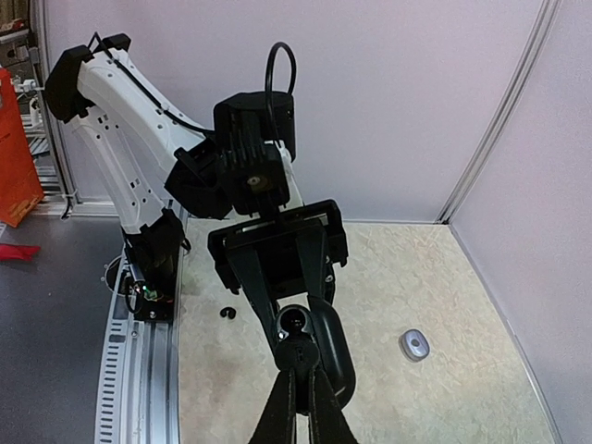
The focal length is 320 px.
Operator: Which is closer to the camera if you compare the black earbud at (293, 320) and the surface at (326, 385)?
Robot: The surface at (326, 385) is closest.
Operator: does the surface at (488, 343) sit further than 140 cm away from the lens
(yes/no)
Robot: No.
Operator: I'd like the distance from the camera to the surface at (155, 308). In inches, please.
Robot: Around 19.2 in.
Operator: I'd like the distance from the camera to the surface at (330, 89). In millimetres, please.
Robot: It's roughly 580 mm from the lens.
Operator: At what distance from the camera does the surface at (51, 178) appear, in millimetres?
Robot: Looks like 659 mm.
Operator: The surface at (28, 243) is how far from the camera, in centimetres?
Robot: Close to 51.0 cm.
